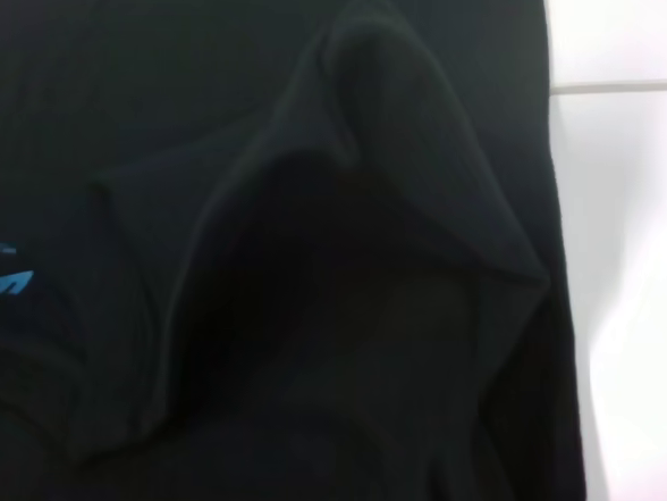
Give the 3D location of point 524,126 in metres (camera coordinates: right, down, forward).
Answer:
(0.080, -0.052, 0.288)

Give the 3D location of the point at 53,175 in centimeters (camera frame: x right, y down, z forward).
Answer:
(-13.8, -3.7, 34.4)

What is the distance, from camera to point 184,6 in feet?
1.301

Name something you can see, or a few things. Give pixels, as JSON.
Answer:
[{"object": "cloth", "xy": [347, 262]}]

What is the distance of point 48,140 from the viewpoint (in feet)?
1.182

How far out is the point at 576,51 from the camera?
304 mm

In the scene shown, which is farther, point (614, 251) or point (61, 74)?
point (61, 74)

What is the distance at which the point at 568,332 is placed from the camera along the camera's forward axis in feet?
0.766

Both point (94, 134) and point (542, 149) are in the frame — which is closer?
point (542, 149)

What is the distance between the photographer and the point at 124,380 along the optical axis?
26.7cm

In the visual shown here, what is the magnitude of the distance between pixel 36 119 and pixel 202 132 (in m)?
0.102

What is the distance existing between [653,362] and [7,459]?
23.3cm

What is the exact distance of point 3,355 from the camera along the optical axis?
0.951ft

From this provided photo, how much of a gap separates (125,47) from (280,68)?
0.102m

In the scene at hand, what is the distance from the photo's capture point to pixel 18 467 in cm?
25.9

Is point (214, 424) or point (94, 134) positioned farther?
point (94, 134)

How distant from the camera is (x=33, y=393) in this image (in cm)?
27.5

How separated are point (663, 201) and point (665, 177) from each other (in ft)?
0.037
